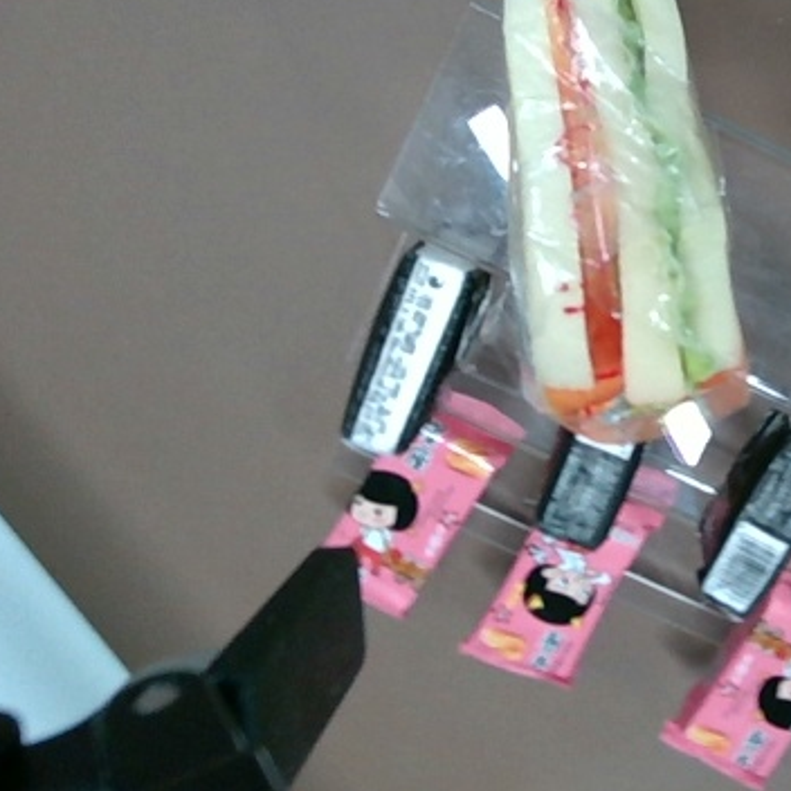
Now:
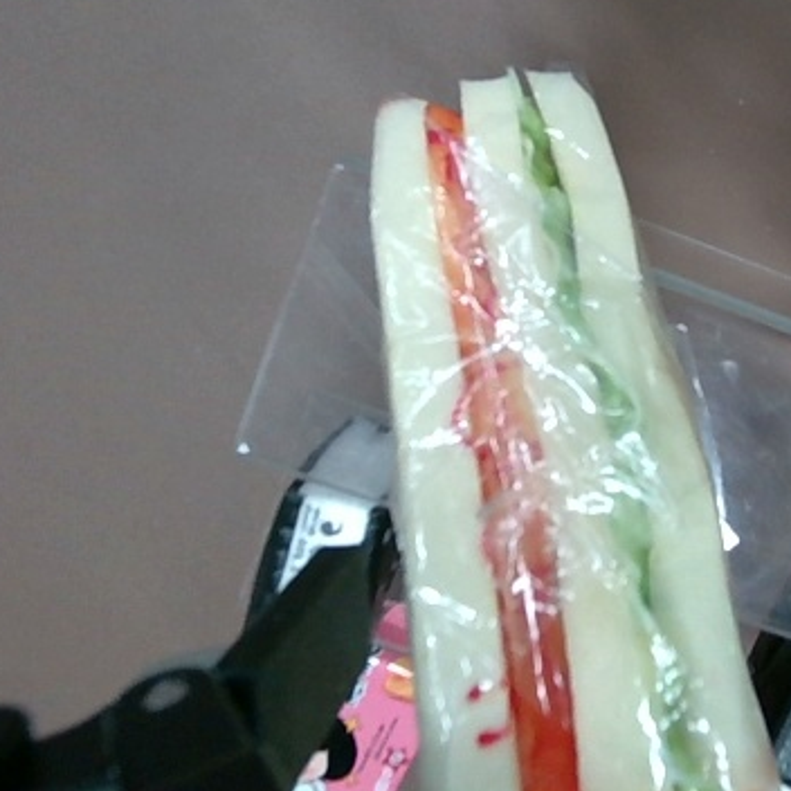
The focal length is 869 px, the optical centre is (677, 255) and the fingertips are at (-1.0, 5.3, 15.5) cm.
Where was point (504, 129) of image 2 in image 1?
out of view
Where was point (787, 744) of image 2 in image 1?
[762, 496]
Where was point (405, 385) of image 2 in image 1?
[526, 126]
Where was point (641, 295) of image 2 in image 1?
[688, 91]
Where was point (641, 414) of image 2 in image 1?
[681, 157]
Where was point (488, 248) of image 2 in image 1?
[585, 50]
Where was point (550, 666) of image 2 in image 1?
[609, 285]
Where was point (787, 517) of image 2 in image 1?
[780, 311]
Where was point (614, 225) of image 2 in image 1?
[673, 47]
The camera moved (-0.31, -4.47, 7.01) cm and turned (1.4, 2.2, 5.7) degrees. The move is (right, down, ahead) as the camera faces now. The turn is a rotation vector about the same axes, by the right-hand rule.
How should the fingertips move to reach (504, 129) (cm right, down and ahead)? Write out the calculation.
Match in image 1: out of view, so can't triangulate
Depth ≈ 18.2 cm
Right of the camera = (x - centre x) · depth / focal length = (504 - 677) · 18.2 / 869 = -3.6 cm
Down from the camera = (y - centre y) · depth / focal length = (129 - 255) · 18.2 / 869 = -2.6 cm
Offset = (right, down, depth) - fingertips = (-3.6, -2.6, 18.2) - (-1.0, 5.3, 15.5) = (-2.6, -7.9, 2.7) cm
Is that point where the fingertips would close? no
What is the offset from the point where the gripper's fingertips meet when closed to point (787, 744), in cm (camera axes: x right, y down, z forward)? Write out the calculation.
Match in image 1: (762, 496)
Lens distortion: small
Corrected for the turn = (762, 496) rotated by (-1.4, -2.2, -5.7) degrees = (754, 510)
Shift in y = 510 - 744 = -234 px
Pixels from centre = 510 - 255 = 255 px
Depth = (focal length · move down - pixels from centre · move ahead) / shift = (869 · (-4.47) - 255 · 7.01) / (-234) = (-3884.43 - 1787.55) / (-234) = -5671.98 / (-234) = 24.2 cm
Right of the camera ≈ 3.1 cm
Down from the camera ≈ 13.8 cm
Offset = (right, down, depth) - fingertips = (3.1, 13.8, 24.2) - (-1.0, 5.3, 15.5) = (4.1, 8.5, 8.7) cm
Is that point where the fingertips would close? no
